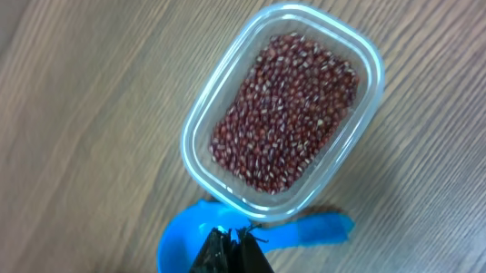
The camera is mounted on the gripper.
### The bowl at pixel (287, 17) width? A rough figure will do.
Best guess: 12cm.

